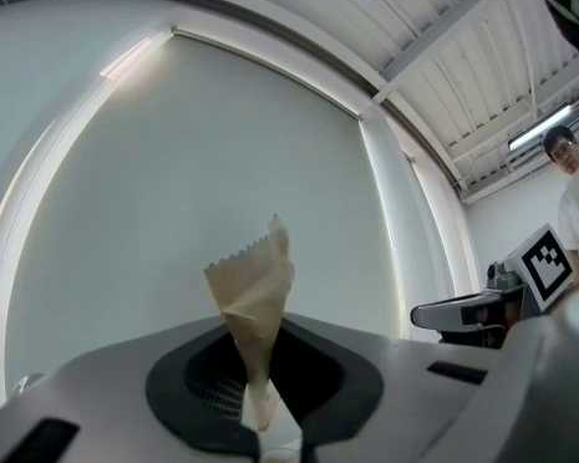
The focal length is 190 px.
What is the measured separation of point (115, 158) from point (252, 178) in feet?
1.49

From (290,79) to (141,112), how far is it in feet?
3.71

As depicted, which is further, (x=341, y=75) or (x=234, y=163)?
(x=341, y=75)

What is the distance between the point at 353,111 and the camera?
149.0 cm

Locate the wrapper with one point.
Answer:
[250,300]

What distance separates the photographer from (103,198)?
0.34m

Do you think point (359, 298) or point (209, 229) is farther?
point (359, 298)

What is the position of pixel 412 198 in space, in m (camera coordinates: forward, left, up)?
(1.141, -0.814, 0.205)

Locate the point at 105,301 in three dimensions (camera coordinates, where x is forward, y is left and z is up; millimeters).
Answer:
(287, 398, -166)

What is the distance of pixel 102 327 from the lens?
266 millimetres

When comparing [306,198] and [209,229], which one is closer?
[209,229]

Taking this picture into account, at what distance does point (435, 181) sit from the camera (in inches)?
75.89

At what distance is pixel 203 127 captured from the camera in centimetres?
59.6

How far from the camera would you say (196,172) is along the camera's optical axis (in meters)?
0.53

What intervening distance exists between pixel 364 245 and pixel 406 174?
700 millimetres

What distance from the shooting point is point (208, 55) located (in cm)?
76.4

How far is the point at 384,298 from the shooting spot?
36.57 inches

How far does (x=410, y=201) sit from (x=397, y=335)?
820 millimetres
